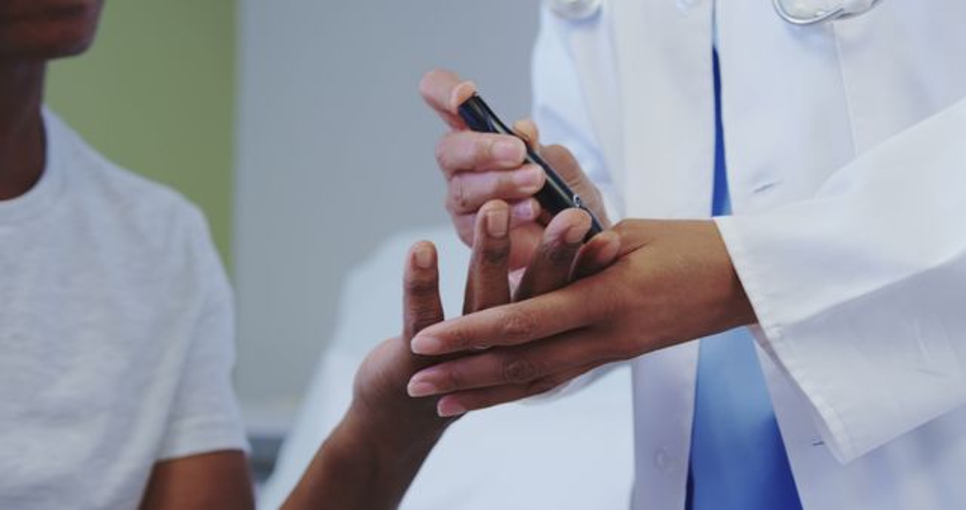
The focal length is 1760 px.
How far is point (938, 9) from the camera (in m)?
0.953
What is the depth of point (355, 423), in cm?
107.5
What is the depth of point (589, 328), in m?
0.875
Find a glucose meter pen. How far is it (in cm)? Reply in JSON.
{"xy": [554, 181], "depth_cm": 92.0}
